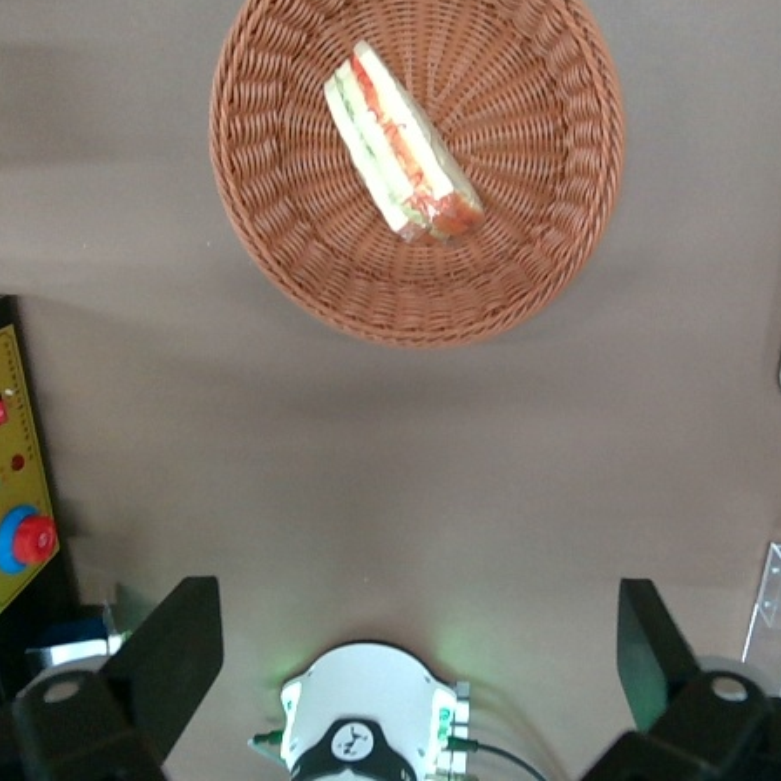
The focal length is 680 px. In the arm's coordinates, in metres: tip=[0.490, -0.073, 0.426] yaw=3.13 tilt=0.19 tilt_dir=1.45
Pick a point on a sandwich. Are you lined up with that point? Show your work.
Sandwich: at (398, 140)
Going straight down, the gripper lands at: (466, 262)
Error right in the picture ≈ -0.040 m
Error up in the picture ≈ 0.097 m
Picture right, in the arm's axes = (cos(yaw), sin(yaw)) = (cos(3.13), sin(3.13)) = (-1.000, 0.012)
Picture up, in the arm's axes = (-sin(yaw), cos(yaw)) = (-0.012, -1.000)
Move = error right * picture right + error up * picture up = -0.040 * (-1.000, 0.012) + 0.097 * (-0.012, -1.000) = (0.039, -0.097) m
Goal = tip + move = (0.490, -0.073) + (0.039, -0.097) = (0.529, -0.170) m
Distance to move = sqrt(0.039^2 + (-0.097)^2) = 0.105 m
Lined up (within 0.02 m)? 0.105 >= 0.02, so no
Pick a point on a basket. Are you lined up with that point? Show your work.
Basket: at (281, 225)
Going straight down, the gripper lands at: (466, 262)
Error right in the picture ≈ -0.142 m
Error up in the picture ≈ 0.034 m
Picture right, in the arm's axes = (cos(yaw), sin(yaw)) = (cos(3.13), sin(3.13)) = (-1.000, 0.012)
Picture up, in the arm's axes = (-sin(yaw), cos(yaw)) = (-0.012, -1.000)
Move = error right * picture right + error up * picture up = -0.142 * (-1.000, 0.012) + 0.034 * (-0.012, -1.000) = (0.142, -0.036) m
Goal = tip + move = (0.490, -0.073) + (0.142, -0.036) = (0.632, -0.109) m
Distance to move = sqrt(0.142^2 + (-0.036)^2) = 0.146 m
Lined up (within 0.02 m)? 0.146 >= 0.02, so no
